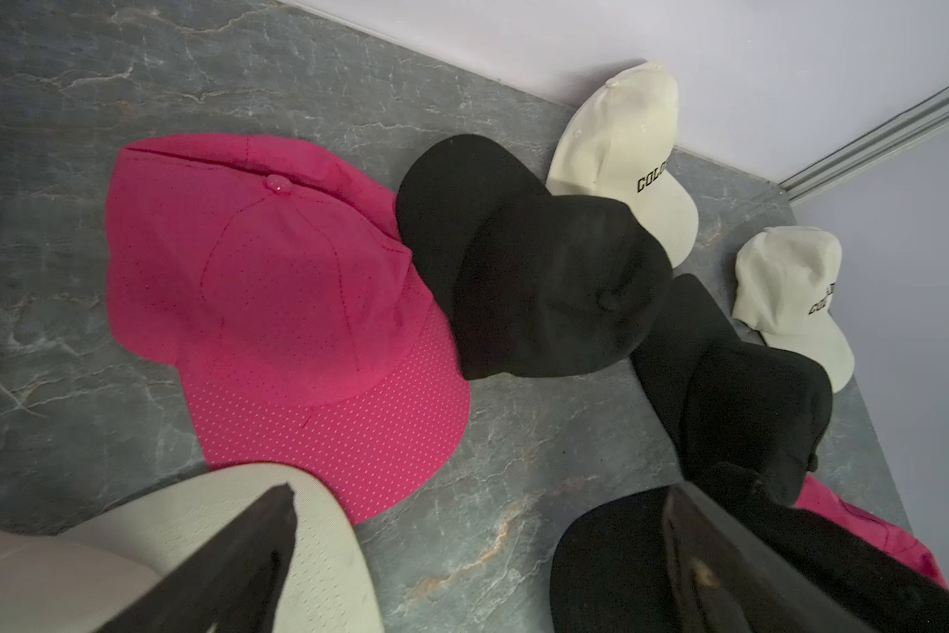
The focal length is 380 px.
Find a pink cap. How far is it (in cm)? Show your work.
Location: (268, 290)
Edge pixels: (198, 135), (362, 520)
Size in the image = sqrt((362 - 198)^2 + (520 - 135)^2) = 418 px
Real size ≈ 24.8 cm
Distance from the camera = focal length * real size / size in the image = 380 * 24.8 / 418 = 22.5 cm
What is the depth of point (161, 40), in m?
0.300
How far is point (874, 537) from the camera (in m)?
0.370
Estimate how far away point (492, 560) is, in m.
0.270
